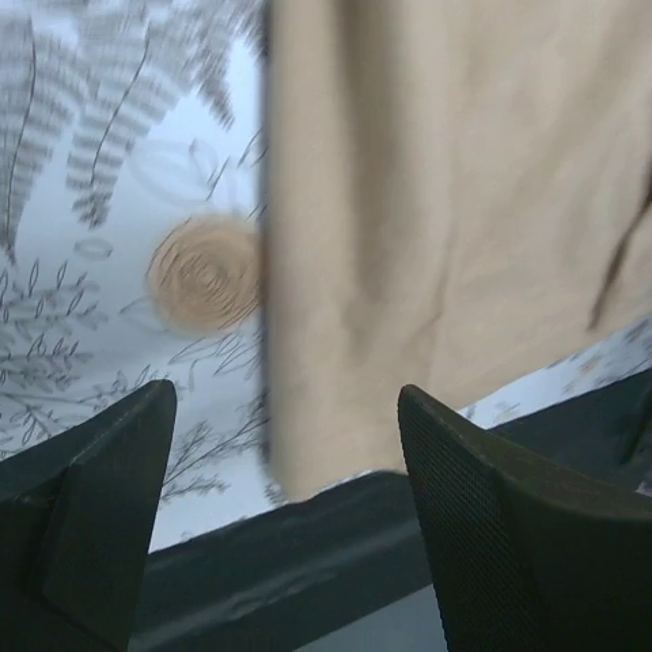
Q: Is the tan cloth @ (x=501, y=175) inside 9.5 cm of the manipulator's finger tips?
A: no
